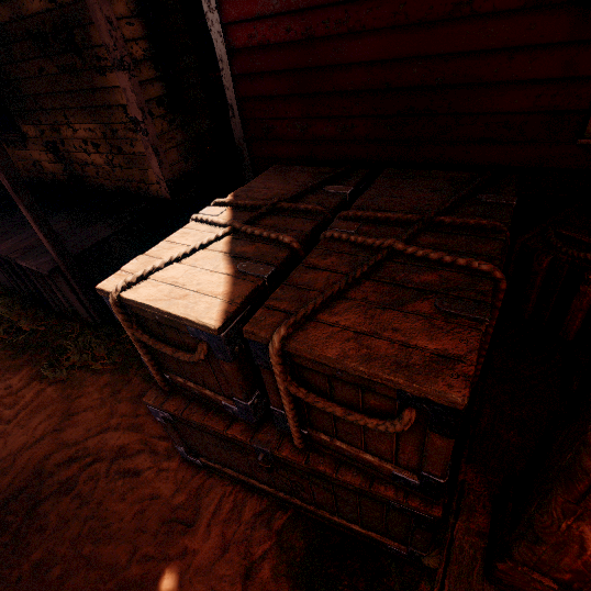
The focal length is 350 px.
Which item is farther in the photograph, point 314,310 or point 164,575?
point 164,575

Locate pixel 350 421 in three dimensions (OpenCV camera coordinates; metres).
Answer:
(0.26, 0.58, 1.62)

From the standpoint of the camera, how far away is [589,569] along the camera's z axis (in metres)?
1.10

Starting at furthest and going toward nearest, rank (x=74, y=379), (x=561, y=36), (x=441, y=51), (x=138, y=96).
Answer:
(x=138, y=96), (x=74, y=379), (x=441, y=51), (x=561, y=36)

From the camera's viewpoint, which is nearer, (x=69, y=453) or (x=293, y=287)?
(x=293, y=287)

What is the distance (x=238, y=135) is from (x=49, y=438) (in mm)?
3771

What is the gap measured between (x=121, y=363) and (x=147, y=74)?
12.1ft

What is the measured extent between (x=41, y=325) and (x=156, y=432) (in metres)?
2.91

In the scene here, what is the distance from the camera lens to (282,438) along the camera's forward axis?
2149mm

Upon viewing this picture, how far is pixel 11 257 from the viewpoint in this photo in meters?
4.49

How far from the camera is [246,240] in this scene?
90.7 inches

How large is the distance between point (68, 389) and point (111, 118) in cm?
364

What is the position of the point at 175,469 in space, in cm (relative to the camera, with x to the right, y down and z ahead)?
(-103, 150, 304)

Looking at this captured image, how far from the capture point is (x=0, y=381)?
13.9 ft

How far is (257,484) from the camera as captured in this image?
2.69 metres

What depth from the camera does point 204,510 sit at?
2.74m

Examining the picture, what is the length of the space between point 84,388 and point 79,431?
58 cm

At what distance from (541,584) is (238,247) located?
2078 millimetres

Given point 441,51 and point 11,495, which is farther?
point 11,495

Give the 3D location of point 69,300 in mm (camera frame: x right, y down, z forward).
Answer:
(-2926, 66, 4598)

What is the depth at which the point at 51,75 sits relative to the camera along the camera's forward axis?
5007 mm

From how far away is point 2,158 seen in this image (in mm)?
3368

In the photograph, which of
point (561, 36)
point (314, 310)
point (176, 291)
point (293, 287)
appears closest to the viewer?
point (314, 310)
